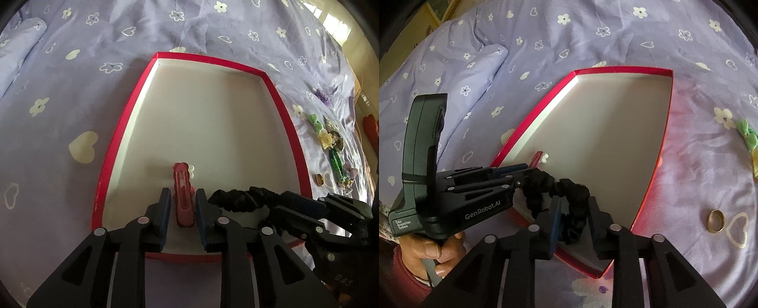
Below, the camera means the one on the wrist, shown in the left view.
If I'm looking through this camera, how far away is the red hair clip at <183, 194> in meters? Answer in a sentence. The camera is 0.122 m from the red hair clip at <183, 194>.
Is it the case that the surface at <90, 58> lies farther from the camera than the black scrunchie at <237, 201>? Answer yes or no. yes
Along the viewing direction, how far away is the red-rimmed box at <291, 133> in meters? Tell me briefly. Approximately 0.158 m.
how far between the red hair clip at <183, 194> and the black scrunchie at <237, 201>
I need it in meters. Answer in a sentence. My estimate is 0.046 m.
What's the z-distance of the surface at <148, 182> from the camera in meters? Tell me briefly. 0.136 m or so.
